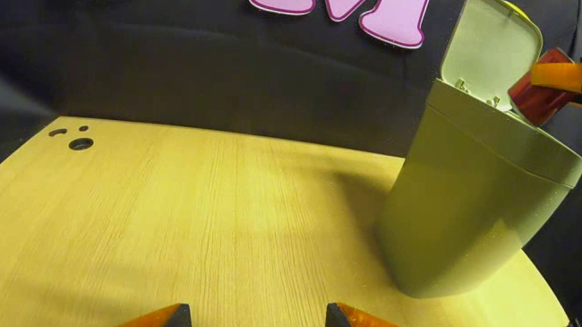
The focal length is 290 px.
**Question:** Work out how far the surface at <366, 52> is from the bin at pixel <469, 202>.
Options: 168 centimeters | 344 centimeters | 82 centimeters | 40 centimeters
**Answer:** 40 centimeters

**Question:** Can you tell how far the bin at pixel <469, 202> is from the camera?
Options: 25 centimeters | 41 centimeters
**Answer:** 25 centimeters

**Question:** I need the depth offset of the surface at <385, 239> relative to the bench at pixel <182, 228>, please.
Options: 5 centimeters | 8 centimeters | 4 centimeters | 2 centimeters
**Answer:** 5 centimeters

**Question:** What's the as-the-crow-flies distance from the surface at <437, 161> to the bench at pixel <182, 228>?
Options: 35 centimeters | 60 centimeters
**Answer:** 35 centimeters

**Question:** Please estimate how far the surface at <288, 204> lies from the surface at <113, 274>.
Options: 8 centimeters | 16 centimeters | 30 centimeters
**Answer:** 30 centimeters

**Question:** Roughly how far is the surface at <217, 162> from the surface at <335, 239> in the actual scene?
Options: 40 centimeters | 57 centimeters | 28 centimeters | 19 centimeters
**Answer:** 28 centimeters

